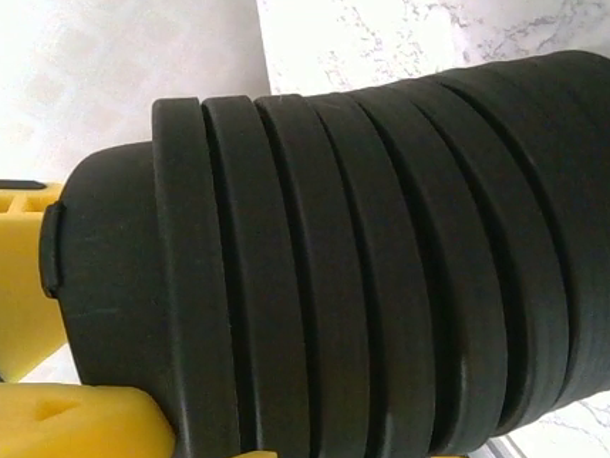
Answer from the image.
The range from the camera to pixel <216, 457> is 8.9 centimeters.
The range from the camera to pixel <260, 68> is 56.8 centimeters.
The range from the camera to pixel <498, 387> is 10.1 centimeters.
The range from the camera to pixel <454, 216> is 9.7 centimeters.
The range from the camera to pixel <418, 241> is 9.9 centimeters.
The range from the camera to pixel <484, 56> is 17.4 centimeters.
